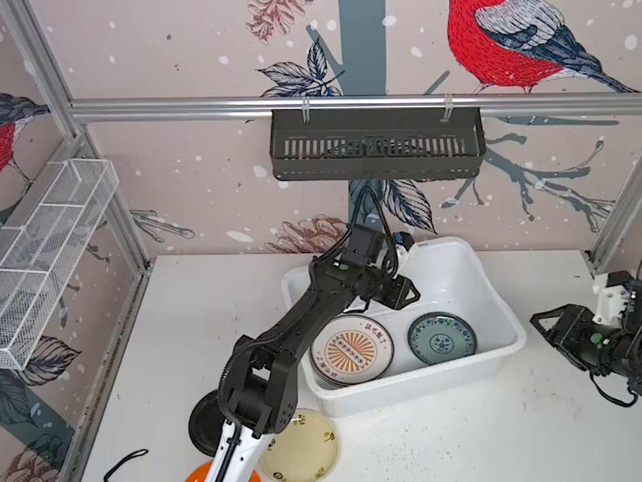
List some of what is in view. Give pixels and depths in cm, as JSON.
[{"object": "cream yellow plate", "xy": [303, 454], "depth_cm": 90.0}, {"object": "black hanging wire basket", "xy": [306, 143], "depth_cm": 95.6}]
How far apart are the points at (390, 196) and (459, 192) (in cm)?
16.2
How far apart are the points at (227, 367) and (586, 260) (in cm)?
103.4
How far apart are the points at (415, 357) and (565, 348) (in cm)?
39.4
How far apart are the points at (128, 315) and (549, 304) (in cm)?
101.9
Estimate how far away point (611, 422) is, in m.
0.94
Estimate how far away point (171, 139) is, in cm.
101.4
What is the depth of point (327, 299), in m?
0.75
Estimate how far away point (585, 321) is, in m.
0.67
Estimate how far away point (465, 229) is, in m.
1.22
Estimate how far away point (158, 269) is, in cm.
123.8
